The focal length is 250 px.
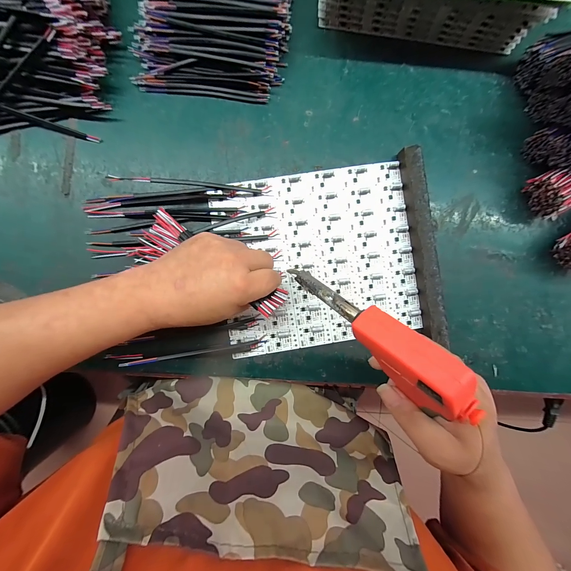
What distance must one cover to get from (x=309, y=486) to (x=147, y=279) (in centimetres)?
21.5

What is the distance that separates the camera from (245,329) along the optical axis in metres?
0.294

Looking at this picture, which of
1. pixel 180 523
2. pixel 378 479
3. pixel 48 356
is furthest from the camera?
pixel 378 479

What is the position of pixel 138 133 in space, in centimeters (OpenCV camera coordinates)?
(-17.3, -17.8, 29.3)

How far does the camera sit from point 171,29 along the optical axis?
10.63 inches

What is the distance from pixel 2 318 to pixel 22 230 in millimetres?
160

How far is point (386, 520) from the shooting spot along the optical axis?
197mm

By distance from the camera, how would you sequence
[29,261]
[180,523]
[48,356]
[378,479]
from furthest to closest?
[29,261], [378,479], [48,356], [180,523]

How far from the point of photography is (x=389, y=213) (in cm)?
30.3

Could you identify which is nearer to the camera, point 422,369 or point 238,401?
point 422,369

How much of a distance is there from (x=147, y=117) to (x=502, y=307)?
1.597 feet

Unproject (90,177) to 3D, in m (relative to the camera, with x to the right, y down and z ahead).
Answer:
(-0.225, -0.125, 0.288)

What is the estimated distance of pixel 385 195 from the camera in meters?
0.303

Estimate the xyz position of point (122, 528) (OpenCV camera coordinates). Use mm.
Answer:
(-94, 140, 144)

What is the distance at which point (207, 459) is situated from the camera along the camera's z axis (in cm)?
20.4

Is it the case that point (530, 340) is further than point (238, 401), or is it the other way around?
point (530, 340)

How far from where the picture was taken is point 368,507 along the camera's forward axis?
0.667 ft

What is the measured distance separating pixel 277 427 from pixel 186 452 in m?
0.092

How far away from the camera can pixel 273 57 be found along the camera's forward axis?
0.922 feet

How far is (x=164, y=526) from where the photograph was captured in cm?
15.2

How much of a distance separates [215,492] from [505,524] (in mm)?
259

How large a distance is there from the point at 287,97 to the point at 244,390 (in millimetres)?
344

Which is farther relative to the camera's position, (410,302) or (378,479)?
(410,302)
